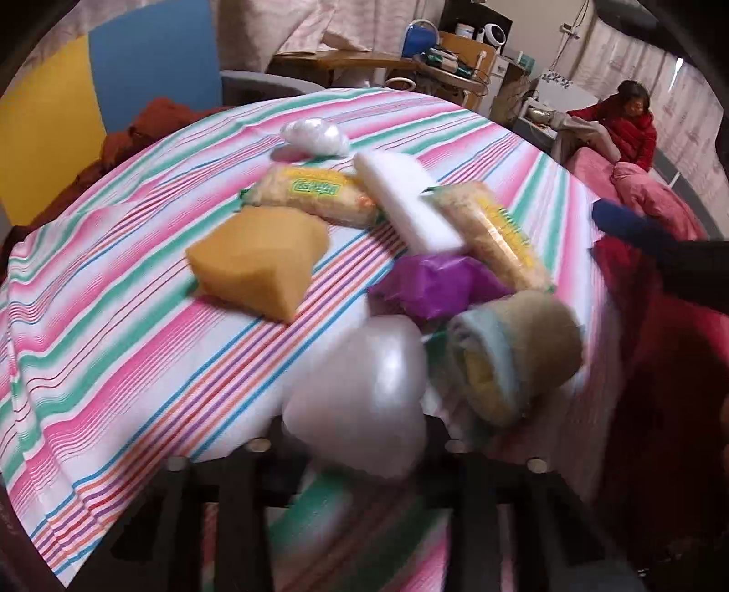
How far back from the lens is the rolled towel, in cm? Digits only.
10.3

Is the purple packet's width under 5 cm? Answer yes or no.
yes

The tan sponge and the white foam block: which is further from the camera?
white foam block

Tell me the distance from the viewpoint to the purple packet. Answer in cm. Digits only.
12.1

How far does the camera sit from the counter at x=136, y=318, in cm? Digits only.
13.2

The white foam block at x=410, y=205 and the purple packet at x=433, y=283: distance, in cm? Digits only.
7.0

